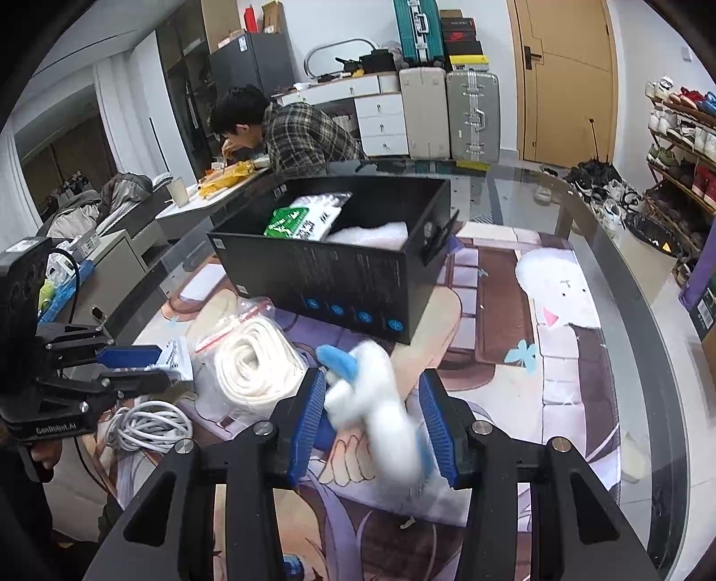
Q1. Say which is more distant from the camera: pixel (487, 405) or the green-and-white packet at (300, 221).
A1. The green-and-white packet at (300, 221) is more distant.

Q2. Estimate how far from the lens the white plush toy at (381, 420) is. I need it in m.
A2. Around 0.131 meters.

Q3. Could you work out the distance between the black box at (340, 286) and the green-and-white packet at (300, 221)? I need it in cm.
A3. Around 9.1 centimeters.

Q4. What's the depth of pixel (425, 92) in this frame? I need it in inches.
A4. 53.4 inches or so.

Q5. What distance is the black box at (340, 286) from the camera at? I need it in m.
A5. 0.171 meters.

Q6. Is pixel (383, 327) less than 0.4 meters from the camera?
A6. Yes.

